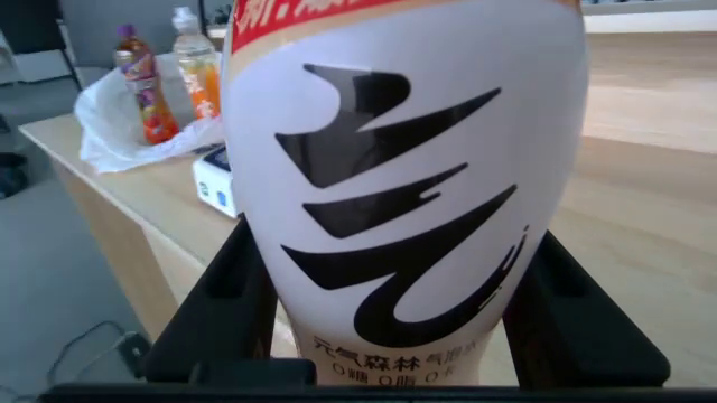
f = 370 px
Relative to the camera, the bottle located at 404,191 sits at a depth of 6.1 cm.
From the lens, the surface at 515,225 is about 6.9 cm away.
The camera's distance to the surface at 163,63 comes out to 74.6 cm.
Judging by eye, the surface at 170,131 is 75.7 cm from the camera.
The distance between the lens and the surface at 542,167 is 6.5 cm.
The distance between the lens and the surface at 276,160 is 6.4 cm.
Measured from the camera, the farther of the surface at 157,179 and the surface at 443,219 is the surface at 157,179.
